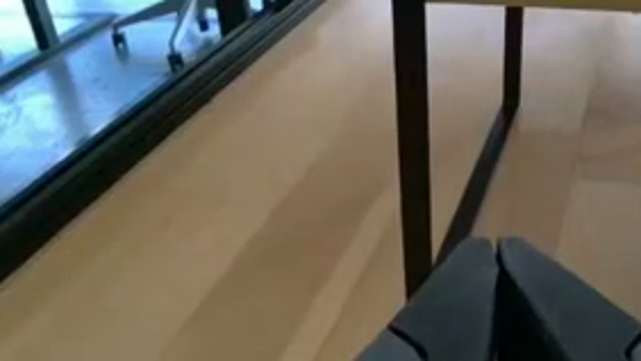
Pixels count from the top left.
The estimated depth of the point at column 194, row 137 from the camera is 46.0 centimetres.
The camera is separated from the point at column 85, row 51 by 302.0 centimetres.
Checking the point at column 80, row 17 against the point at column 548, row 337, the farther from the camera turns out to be the point at column 80, row 17.
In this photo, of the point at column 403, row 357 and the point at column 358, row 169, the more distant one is the point at column 358, row 169.
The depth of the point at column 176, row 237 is 37.4 centimetres.
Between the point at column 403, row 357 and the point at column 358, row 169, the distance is 33.8 centimetres.
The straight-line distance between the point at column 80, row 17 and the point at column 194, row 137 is 296.6 centimetres.
